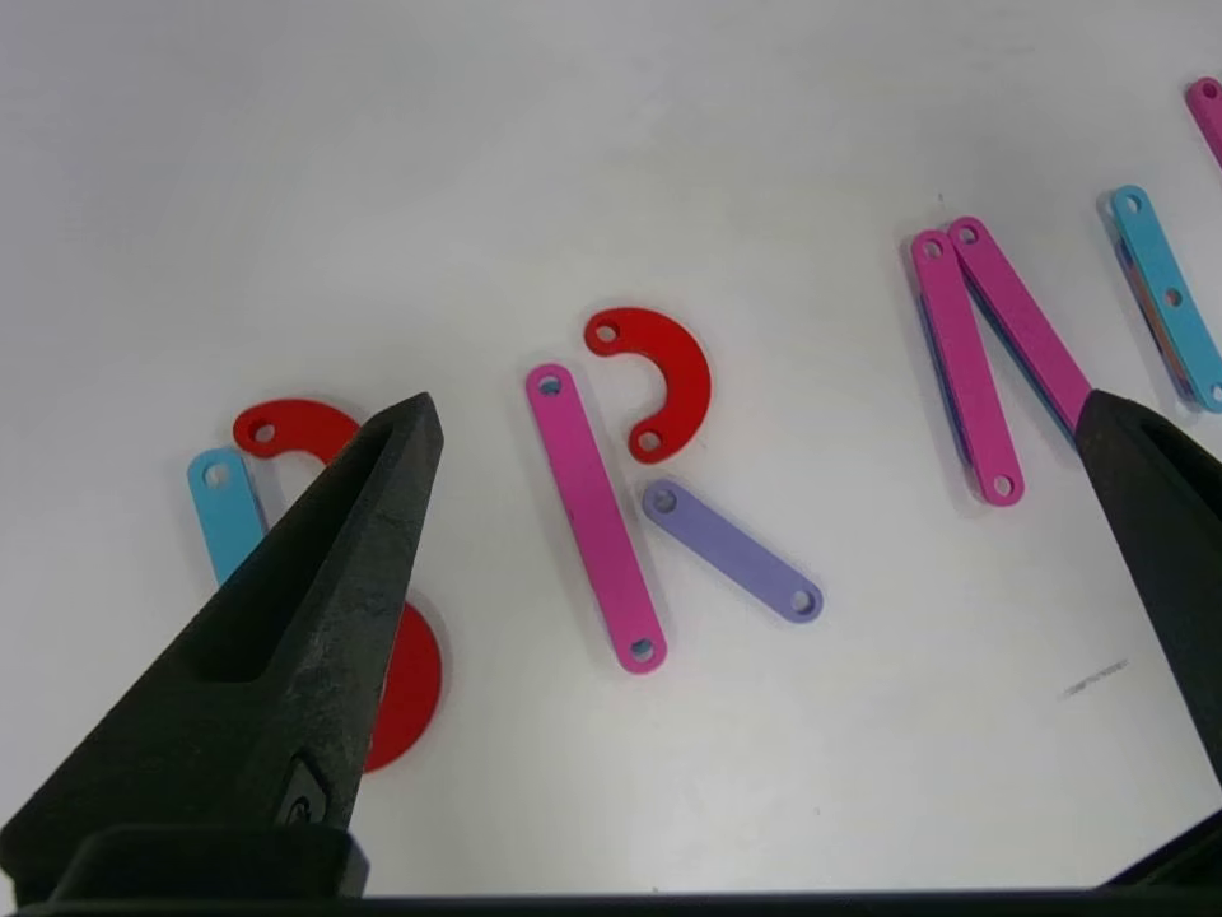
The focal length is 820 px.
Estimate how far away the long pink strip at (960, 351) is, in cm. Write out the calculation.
Real span ≈ 12.9 cm
Edge pixels: (926, 233), (1005, 504)
Span in pixels = √((1005 - 926)² + (504 - 233)²) = 282 px
Depth = focal length · real span / span in pixels = 820 · 12.9 / 282 = 37.5 cm
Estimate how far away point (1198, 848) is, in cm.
34.8
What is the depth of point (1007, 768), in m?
0.344
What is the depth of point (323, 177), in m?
0.353
